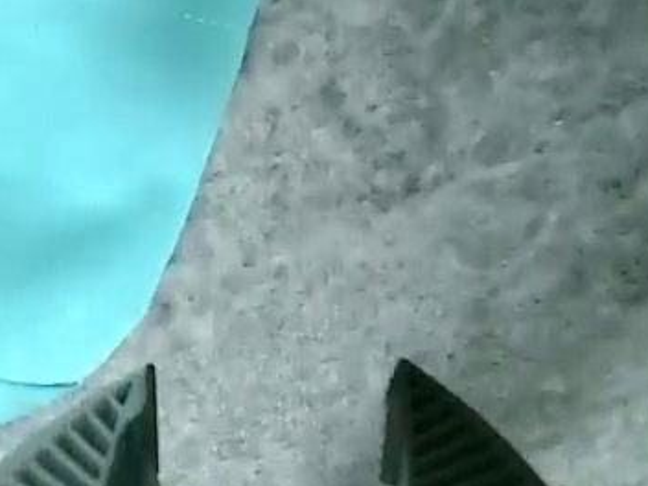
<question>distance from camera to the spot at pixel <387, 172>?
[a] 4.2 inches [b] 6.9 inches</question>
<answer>[b] 6.9 inches</answer>
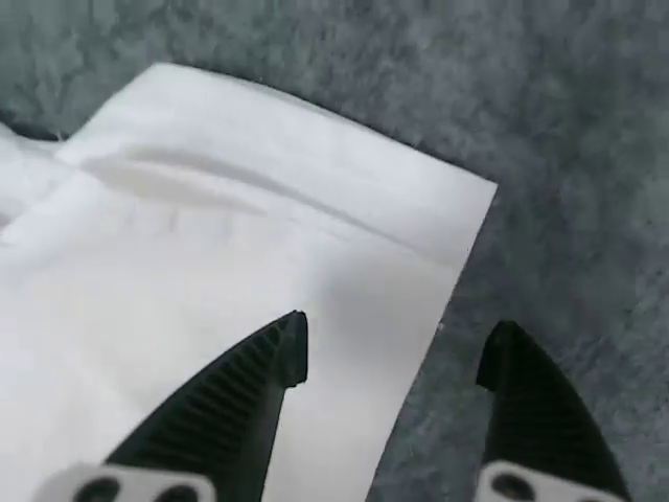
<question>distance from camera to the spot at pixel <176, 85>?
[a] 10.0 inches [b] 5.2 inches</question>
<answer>[b] 5.2 inches</answer>
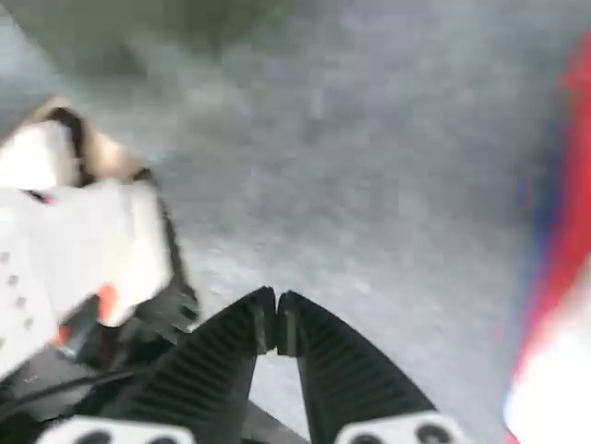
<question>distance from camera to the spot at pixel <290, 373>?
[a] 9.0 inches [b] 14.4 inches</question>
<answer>[a] 9.0 inches</answer>
